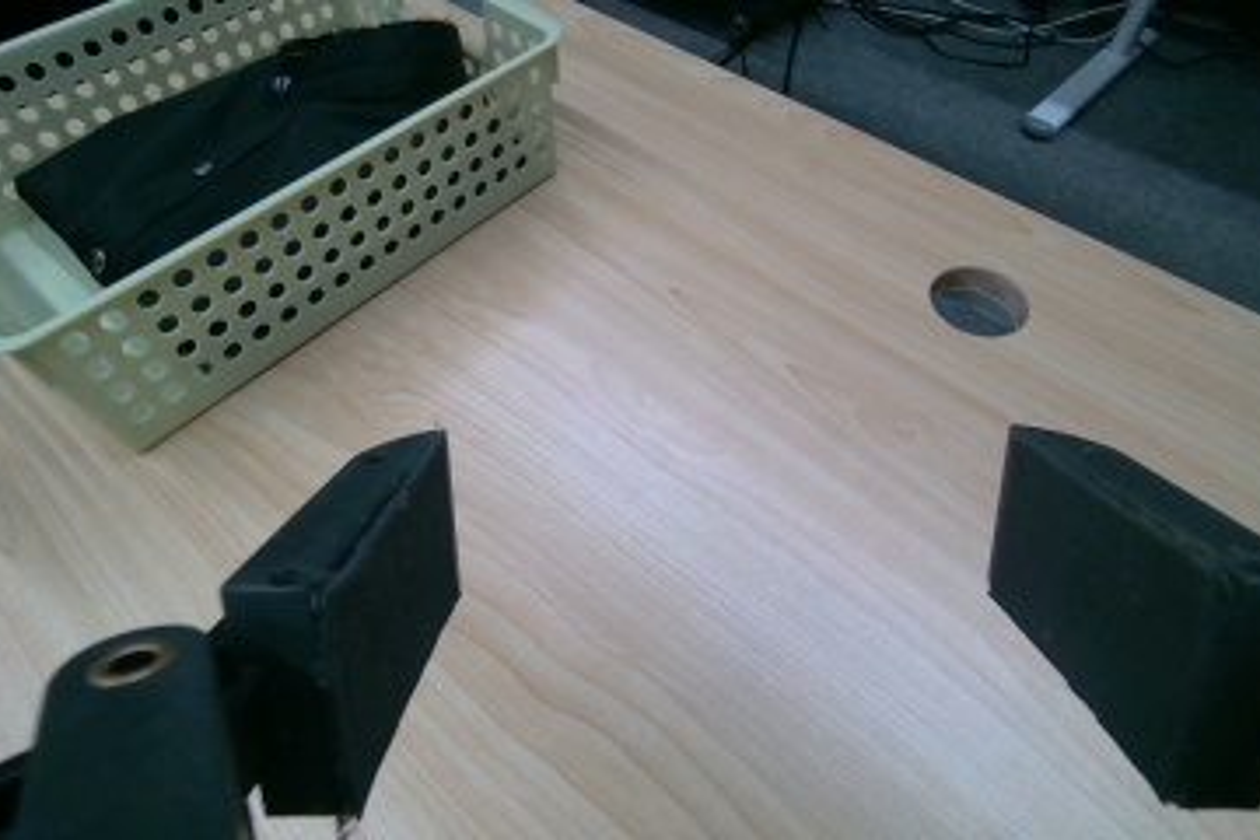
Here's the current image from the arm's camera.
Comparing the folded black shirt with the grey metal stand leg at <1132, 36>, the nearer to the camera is the folded black shirt.
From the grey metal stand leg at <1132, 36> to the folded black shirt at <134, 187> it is 193.9 centimetres.
